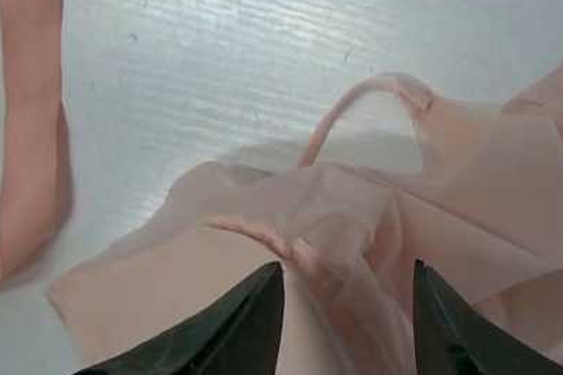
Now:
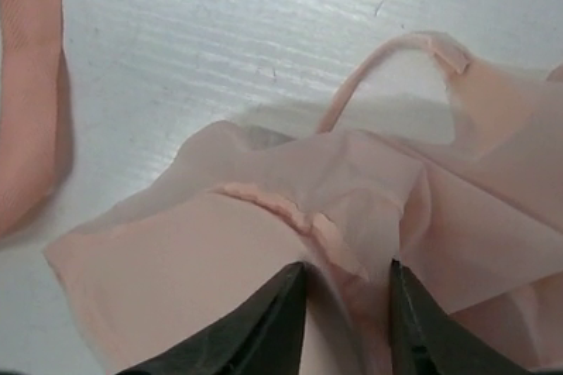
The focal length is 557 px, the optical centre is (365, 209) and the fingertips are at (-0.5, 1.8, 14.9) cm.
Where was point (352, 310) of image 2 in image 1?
[333, 321]
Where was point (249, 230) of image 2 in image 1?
[238, 258]
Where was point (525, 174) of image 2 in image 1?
[484, 196]
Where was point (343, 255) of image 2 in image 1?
[321, 274]
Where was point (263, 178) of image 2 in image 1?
[247, 209]
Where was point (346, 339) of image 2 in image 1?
[328, 347]
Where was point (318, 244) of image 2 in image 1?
[298, 266]
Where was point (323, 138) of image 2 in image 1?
[300, 172]
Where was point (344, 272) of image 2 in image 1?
[324, 288]
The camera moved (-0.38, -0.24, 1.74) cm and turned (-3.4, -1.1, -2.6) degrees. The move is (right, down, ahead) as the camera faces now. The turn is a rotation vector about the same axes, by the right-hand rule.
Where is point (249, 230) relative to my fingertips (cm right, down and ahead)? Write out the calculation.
In image 1: (238, 258)
Lens distortion: small, but there's too little parallax to triangulate reliably
Estimated depth ≈ 15.5 cm
Right of the camera = (x - centre x) · depth / focal length = (249 - 365) · 15.5 / 557 = -3.2 cm
Down from the camera = (y - centre y) · depth / focal length = (230 - 209) · 15.5 / 557 = 0.6 cm
From the fingertips = (right, down, depth) - fingertips = (-3.2, 0.6, 15.5) - (-0.5, 1.8, 14.9) = (-2.7, -1.2, 0.6) cm
If I closed now, would that point be between the fingertips? maybe
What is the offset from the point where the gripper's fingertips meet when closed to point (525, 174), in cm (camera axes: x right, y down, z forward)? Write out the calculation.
In image 1: (484, 196)
Lens distortion: small
Corrected for the turn = (484, 196) rotated by (3.4, 1.1, 2.6) degrees = (497, 168)
Disparity in x = 497 - 525 = -28 px
Pixels from centre = 497 - 365 = 132 px
Depth = (focal length · move right - pixels from centre · move ahead) / disparity = (557 · (-0.38) - 132 · 1.74) / (-28) = (-211.66 - 229.68) / (-28) = -441.34 / (-28) = 15.8 cm
Right of the camera = (x - centre x) · depth / focal length = (525 - 365) · 15.8 / 557 = 4.5 cm
Down from the camera = (y - centre y) · depth / focal length = (174 - 209) · 15.8 / 557 = -1.0 cm
From the fingertips = (right, down, depth) - fingertips = (4.5, -1.0, 15.8) - (-0.5, 1.8, 14.9) = (5.0, -2.8, 0.9) cm
If I closed now, would that point be between the fingertips? no
